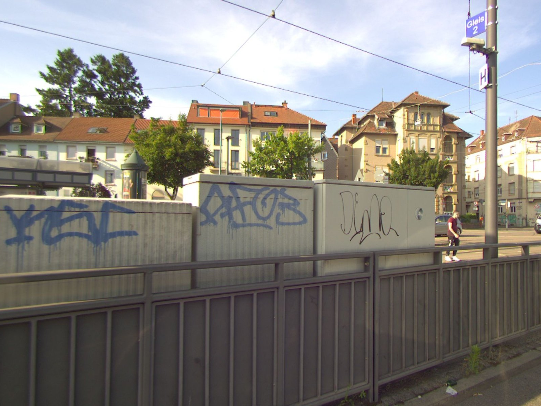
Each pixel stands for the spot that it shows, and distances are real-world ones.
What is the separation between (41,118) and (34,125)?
49.2 inches

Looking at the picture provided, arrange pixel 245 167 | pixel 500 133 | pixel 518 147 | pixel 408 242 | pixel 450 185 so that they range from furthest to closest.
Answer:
pixel 500 133
pixel 518 147
pixel 450 185
pixel 245 167
pixel 408 242

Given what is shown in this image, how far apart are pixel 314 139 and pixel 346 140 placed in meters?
15.4

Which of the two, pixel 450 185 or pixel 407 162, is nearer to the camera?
pixel 407 162

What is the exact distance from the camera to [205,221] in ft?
5.51

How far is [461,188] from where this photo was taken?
4619 cm

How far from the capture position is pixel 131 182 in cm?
2147

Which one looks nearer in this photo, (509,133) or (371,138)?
(371,138)

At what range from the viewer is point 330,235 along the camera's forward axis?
2103mm

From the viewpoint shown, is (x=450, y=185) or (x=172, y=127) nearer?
(x=172, y=127)

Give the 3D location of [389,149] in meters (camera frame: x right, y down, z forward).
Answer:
(16.38, -7.09, 45.45)

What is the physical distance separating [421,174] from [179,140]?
24611 mm

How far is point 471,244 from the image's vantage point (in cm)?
276

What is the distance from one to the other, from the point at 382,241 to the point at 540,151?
67001mm

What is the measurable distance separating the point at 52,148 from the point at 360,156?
129 ft

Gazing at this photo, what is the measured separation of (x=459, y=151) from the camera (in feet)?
152

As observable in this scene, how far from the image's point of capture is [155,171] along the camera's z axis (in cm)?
3534

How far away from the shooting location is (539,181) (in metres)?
53.1

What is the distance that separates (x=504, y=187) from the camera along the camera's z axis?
58.2 metres

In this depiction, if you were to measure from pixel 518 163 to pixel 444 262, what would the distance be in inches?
2308

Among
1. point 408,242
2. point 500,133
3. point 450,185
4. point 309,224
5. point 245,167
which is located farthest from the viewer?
point 500,133

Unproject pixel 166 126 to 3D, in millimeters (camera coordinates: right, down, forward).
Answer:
(-10143, -7155, 32843)

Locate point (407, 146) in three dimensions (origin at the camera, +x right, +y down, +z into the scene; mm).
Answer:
(18244, -7155, 43629)
